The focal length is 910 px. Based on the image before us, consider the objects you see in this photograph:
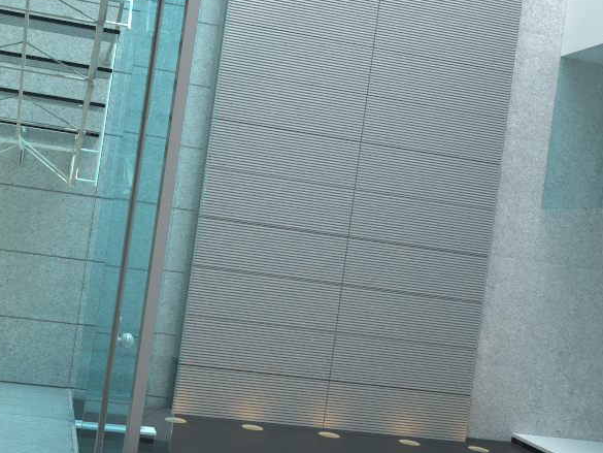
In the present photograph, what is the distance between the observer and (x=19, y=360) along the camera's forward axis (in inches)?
219

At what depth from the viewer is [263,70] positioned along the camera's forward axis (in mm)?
5790

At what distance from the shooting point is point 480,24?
243 inches

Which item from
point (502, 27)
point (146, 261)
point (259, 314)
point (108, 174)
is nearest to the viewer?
point (146, 261)

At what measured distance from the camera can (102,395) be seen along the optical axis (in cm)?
292

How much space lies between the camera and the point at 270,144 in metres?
5.81

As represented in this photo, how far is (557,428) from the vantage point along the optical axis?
6584mm

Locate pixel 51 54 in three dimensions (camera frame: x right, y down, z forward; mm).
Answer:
(-1563, -1076, 5589)

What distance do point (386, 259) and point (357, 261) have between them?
20 centimetres

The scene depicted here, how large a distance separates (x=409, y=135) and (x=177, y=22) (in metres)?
3.86

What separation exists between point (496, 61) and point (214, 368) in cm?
277

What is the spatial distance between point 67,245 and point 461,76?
9.19 ft

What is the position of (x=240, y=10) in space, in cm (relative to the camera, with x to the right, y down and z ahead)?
(-38, -136, 575)

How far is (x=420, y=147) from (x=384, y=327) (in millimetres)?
1205

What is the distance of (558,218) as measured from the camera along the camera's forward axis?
6565mm

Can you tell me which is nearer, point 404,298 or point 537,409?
point 404,298

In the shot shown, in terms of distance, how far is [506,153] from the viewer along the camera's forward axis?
21.2 feet

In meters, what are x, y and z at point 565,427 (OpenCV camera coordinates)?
(1.84, 1.41, 6.60)

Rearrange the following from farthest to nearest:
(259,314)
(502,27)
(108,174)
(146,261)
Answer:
(502,27) > (259,314) > (108,174) > (146,261)

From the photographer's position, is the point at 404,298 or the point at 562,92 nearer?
the point at 404,298

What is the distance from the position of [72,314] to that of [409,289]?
219 cm

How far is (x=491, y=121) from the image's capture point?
244 inches

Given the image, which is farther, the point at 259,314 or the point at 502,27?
the point at 502,27
